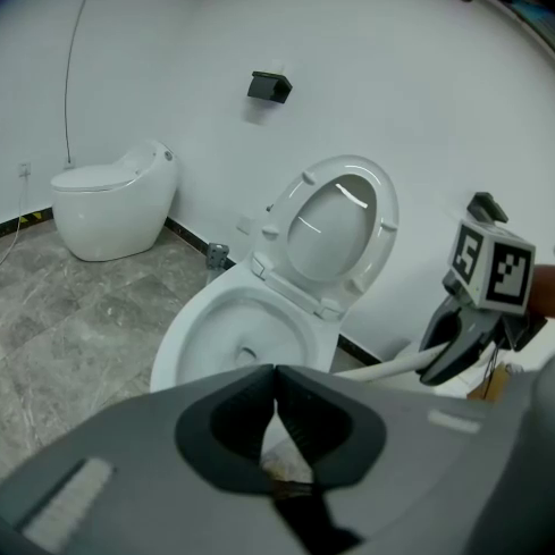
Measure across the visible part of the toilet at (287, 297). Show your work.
Actual size ≈ 37.9 cm
Endpoints: (243, 260), (336, 340)
Apparent size = √((336 − 243)² + (340 − 260)²) = 123 px
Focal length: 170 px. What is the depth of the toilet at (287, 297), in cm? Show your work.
Distance from the camera = focal length × actual size / apparent size = 170 × 37.9 / 123 = 52.4 cm
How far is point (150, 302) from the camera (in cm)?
70.7
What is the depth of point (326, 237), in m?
0.496
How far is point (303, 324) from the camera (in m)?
0.480
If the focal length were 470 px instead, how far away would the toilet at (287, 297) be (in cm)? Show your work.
Distance from the camera = focal length × actual size / apparent size = 470 × 37.9 / 123 = 144.8 cm
